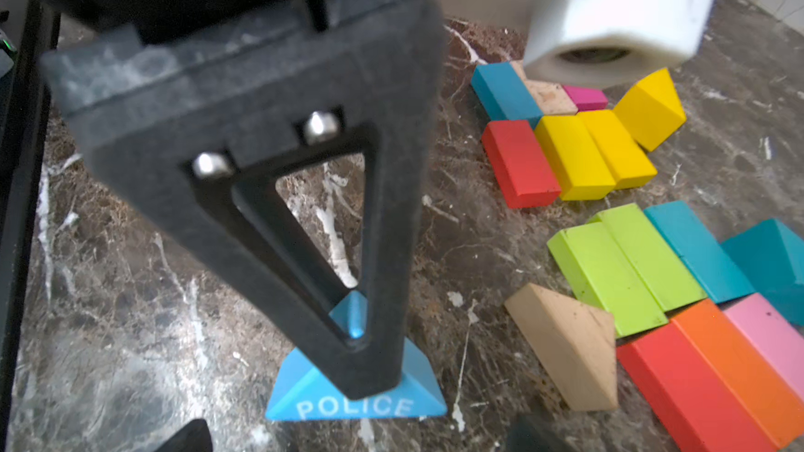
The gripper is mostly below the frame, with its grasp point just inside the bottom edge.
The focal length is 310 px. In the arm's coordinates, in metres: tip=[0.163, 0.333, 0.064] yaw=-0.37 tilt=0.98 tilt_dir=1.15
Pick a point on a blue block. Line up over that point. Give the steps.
Blue block: pixel (306, 398)
Spot straight below the gripper: (354, 435)
Gap right in the picture: about -0.018 m
Gap up in the picture: about 0.009 m
Picture right, in the arm's axes = (cos(yaw), sin(yaw)) = (cos(-0.37), sin(-0.37)) = (0.932, -0.362)
Picture up, in the arm's axes = (-sin(yaw), cos(yaw)) = (0.362, 0.932)
Move = gap right * picture right + gap up * picture up = -0.018 * (0.932, -0.362) + 0.009 * (0.362, 0.932) = (-0.014, 0.015) m
Target = tip + move = (0.163, 0.333) + (-0.014, 0.015) = (0.149, 0.348) m
Distance to move = sqrt((-0.014)^2 + 0.015^2) = 0.021 m
Lined up before the move (within 0.02 m)? 0.021 >= 0.02, so no
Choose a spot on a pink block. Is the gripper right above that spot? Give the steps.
Pink block: pixel (589, 99)
Spot straight below the gripper: (354, 435)
Gap right in the picture: about 0.176 m
Gap up in the picture: about 0.214 m
Picture right, in the arm's axes = (cos(yaw), sin(yaw)) = (cos(-0.37), sin(-0.37)) = (0.932, -0.362)
Picture up, in the arm's axes = (-sin(yaw), cos(yaw)) = (0.362, 0.932)
Move = gap right * picture right + gap up * picture up = 0.176 * (0.932, -0.362) + 0.214 * (0.362, 0.932) = (0.241, 0.136) m
Target = tip + move = (0.163, 0.333) + (0.241, 0.136) = (0.404, 0.469) m
Distance to move = sqrt(0.241^2 + 0.136^2) = 0.277 m
Lined up (within 0.02 m)? 0.277 >= 0.02, so no
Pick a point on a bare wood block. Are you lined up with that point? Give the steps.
Bare wood block: pixel (568, 331)
Spot straight below the gripper: (354, 435)
Gap right in the picture: about 0.093 m
Gap up in the picture: about 0.038 m
Picture right, in the arm's axes = (cos(yaw), sin(yaw)) = (cos(-0.37), sin(-0.37)) = (0.932, -0.362)
Picture up, in the arm's axes = (-sin(yaw), cos(yaw)) = (0.362, 0.932)
Move = gap right * picture right + gap up * picture up = 0.093 * (0.932, -0.362) + 0.038 * (0.362, 0.932) = (0.100, 0.002) m
Target = tip + move = (0.163, 0.333) + (0.100, 0.002) = (0.263, 0.335) m
Distance to move = sqrt(0.100^2 + 0.002^2) = 0.100 m
Lined up (within 0.02 m)? 0.100 >= 0.02, so no
